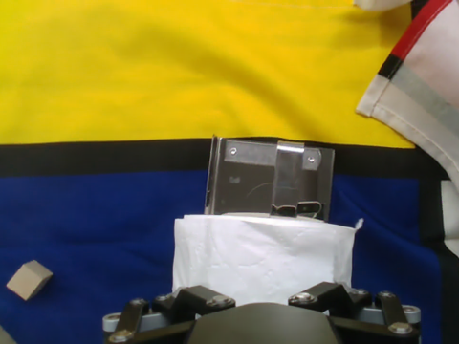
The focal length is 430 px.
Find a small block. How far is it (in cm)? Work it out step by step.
Pixel: (32, 276)
Edge pixels: (17, 270), (40, 289)
Size in pixels = sqrt((40 - 17)**2 + (289 - 270)**2) = 30 px
True size ~ 2.1 cm
Distance = focal length * true size / size in pixels = 430 * 2.1 / 30 = 30.1 cm
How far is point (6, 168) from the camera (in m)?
0.342
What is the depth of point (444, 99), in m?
0.331
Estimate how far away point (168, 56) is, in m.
0.359
